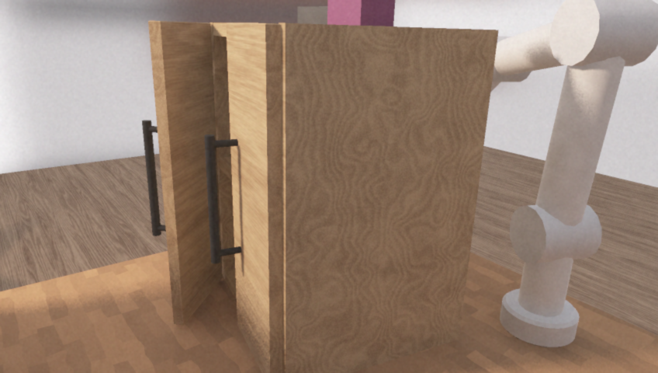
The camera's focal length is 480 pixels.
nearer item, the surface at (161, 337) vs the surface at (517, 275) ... the surface at (161, 337)
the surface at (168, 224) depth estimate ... 0.590 m
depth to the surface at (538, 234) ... 0.578 m
